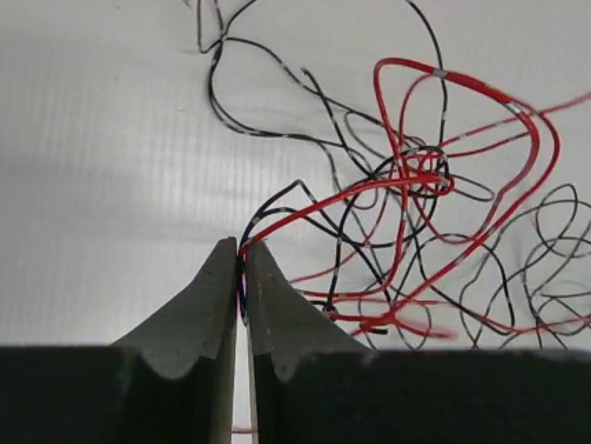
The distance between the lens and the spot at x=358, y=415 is 3.3 cm.
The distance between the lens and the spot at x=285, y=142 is 28.5 cm.
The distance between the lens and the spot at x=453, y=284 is 33.7 cm.
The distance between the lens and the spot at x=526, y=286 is 35.7 cm.
